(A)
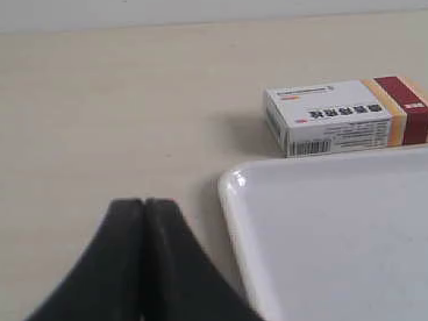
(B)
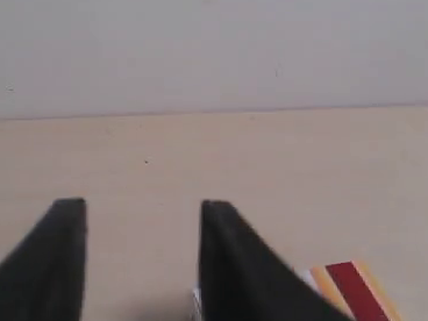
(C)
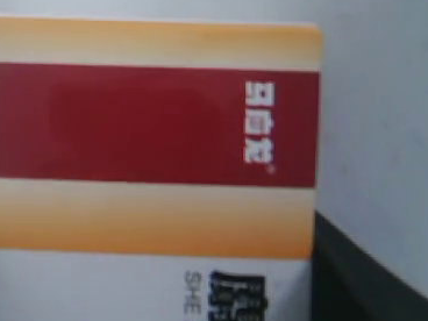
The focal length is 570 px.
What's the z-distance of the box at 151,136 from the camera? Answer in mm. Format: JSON {"result_mm": 96}
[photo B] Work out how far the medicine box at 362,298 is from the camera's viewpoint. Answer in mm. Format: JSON {"result_mm": 367}
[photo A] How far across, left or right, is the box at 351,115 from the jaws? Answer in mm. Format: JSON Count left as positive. {"left_mm": -158}
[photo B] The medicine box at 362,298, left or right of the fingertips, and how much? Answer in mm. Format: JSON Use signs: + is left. {"left_mm": -138}
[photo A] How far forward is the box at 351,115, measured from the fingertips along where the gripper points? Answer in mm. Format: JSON {"result_mm": 303}
